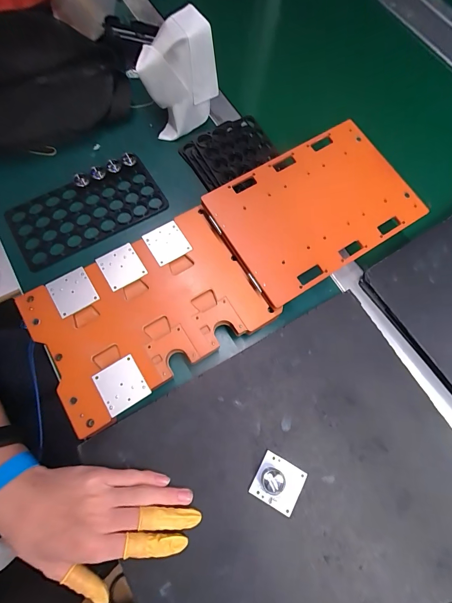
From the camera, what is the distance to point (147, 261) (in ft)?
1.17

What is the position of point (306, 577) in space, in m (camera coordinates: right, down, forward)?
(0.077, 0.265, 0.290)

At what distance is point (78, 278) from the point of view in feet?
1.13

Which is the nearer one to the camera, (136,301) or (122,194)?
(136,301)

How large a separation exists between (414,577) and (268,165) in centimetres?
45.9

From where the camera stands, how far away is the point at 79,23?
0.47m

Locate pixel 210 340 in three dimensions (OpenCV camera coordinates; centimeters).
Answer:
(-1.6, 4.3, 33.2)

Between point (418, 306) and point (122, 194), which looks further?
point (122, 194)

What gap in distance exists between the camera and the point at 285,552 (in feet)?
0.97

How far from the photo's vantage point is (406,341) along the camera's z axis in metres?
0.37

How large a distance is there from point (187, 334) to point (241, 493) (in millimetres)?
171

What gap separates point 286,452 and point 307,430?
0.03 metres

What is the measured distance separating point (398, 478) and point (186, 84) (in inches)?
20.86

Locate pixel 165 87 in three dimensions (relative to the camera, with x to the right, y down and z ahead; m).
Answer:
(-0.080, -0.281, 0.398)

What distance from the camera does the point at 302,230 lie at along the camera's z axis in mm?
355

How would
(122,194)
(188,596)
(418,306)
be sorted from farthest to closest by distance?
(122,194), (418,306), (188,596)

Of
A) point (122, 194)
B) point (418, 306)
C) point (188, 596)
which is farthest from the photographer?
point (122, 194)

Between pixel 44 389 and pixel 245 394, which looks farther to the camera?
pixel 44 389

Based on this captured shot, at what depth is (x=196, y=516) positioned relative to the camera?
29.5 cm

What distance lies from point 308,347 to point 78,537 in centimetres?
28.9

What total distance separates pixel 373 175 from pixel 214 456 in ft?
1.25

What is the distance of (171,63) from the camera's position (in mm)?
378

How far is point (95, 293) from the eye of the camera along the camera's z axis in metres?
0.34
